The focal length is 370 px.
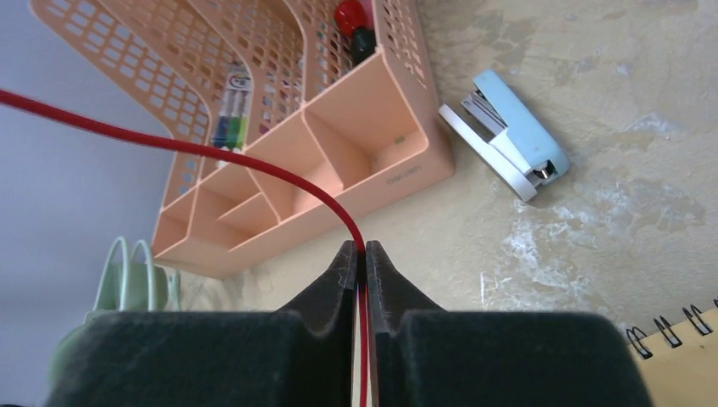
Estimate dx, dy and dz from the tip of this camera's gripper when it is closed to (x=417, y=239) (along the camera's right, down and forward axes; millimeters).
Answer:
(43, 8, 141)

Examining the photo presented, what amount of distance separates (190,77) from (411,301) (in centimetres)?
44.4

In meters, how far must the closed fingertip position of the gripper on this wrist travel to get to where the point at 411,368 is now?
0.117

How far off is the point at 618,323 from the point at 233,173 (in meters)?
0.333

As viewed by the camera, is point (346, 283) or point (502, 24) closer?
point (346, 283)

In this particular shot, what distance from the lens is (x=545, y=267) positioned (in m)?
0.223

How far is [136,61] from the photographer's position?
47.2cm

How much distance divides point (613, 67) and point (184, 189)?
1.489ft

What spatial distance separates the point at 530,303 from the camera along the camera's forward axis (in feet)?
0.723

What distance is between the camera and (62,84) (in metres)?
0.530

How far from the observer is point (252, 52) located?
40.9cm

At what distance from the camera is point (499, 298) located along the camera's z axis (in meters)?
0.233

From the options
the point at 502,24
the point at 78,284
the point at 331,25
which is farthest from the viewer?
the point at 78,284

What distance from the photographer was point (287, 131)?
324 mm

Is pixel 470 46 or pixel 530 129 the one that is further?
pixel 470 46

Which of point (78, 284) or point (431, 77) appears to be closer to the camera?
point (431, 77)

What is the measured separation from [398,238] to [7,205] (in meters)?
0.627

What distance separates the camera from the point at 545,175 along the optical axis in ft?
0.768

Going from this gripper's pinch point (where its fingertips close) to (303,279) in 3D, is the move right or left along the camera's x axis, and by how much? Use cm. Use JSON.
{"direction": "left", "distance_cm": 5.9}

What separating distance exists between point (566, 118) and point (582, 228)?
0.081m

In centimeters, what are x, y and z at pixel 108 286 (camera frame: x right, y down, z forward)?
(-31.5, 9.4, 44.6)

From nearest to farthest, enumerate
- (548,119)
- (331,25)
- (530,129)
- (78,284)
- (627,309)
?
(627,309)
(530,129)
(548,119)
(331,25)
(78,284)

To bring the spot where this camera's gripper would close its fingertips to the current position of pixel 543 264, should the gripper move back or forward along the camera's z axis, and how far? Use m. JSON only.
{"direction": "forward", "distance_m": 0.075}

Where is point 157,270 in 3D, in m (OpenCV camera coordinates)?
(-0.227, 0.067, 0.398)

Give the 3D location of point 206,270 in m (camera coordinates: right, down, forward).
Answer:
(-0.184, 0.069, 0.421)

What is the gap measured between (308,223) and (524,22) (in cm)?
25.5

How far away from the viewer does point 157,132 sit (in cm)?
62.5
